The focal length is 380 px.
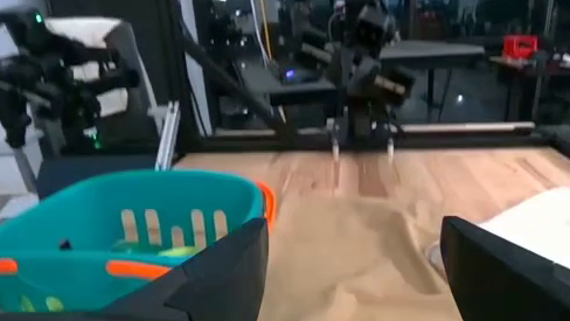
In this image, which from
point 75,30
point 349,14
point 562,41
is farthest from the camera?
point 562,41

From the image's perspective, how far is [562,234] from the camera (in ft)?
1.241

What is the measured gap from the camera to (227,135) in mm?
862

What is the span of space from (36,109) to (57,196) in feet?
1.329

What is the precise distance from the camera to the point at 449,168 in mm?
627

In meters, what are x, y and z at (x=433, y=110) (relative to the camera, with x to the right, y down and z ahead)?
(1.418, -0.476, 3.481)

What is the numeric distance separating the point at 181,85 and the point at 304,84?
48.2 centimetres

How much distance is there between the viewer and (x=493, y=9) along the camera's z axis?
3.263 m

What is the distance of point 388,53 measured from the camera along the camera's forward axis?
48.91 inches

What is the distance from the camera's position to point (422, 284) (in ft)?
1.151

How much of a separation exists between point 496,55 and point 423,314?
3.150 m

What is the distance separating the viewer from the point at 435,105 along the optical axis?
3.460 m

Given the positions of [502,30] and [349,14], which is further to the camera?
[502,30]

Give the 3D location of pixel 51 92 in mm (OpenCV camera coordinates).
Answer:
(-409, -119, 711)

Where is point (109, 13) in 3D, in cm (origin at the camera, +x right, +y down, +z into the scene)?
(-130.5, -110.1, 298.2)

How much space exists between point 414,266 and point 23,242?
1.208 feet

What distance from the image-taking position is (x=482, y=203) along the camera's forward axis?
1.643 feet

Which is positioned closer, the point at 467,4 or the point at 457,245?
the point at 457,245

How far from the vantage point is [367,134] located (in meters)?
0.752

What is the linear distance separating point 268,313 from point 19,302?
0.623 feet

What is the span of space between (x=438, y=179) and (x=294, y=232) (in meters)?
0.268

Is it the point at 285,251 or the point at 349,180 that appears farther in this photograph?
the point at 349,180

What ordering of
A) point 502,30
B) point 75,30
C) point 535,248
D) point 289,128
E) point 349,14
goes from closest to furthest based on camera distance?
1. point 535,248
2. point 349,14
3. point 289,128
4. point 75,30
5. point 502,30
